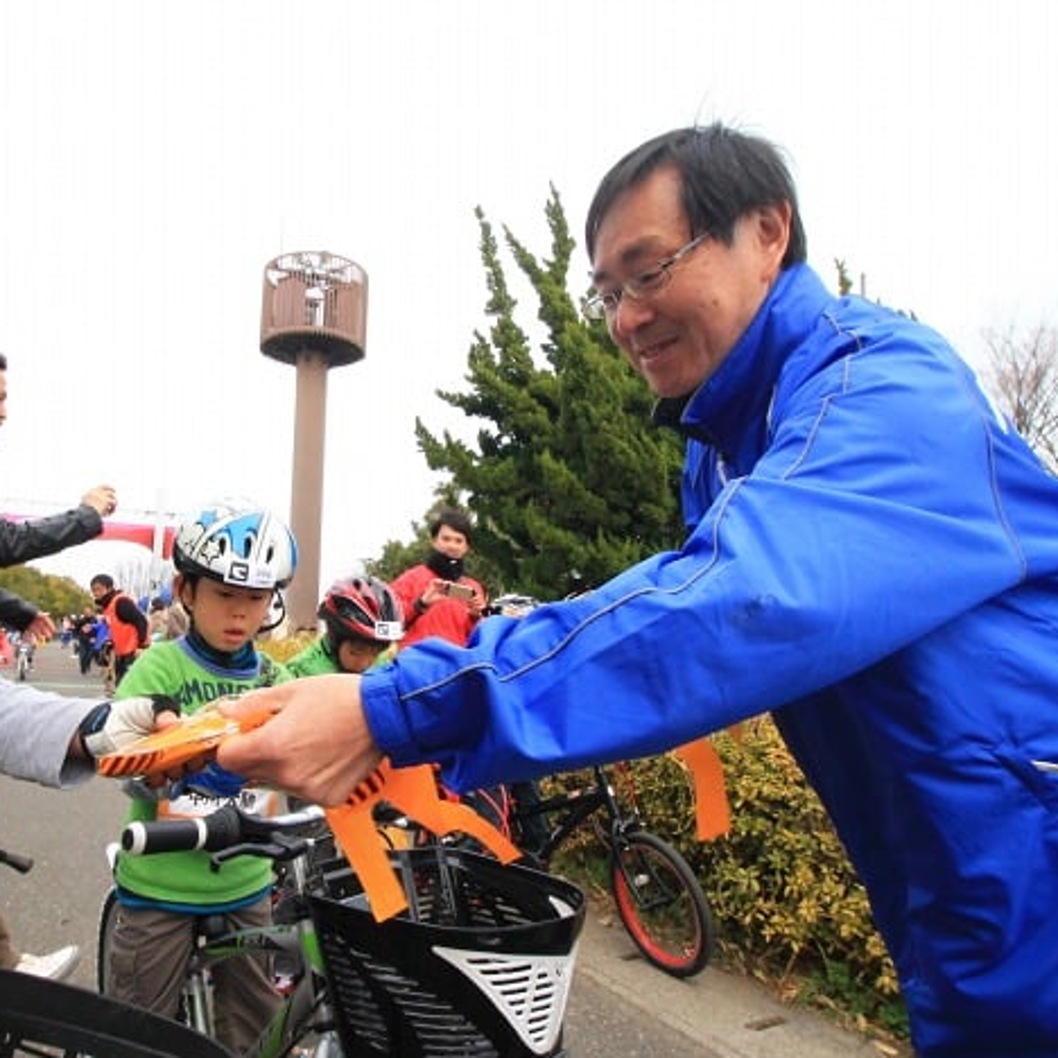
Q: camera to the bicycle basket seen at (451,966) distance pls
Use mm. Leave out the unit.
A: 1008
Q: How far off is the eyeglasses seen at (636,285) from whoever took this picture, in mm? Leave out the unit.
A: 1049
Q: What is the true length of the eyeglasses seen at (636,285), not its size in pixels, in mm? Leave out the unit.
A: 145
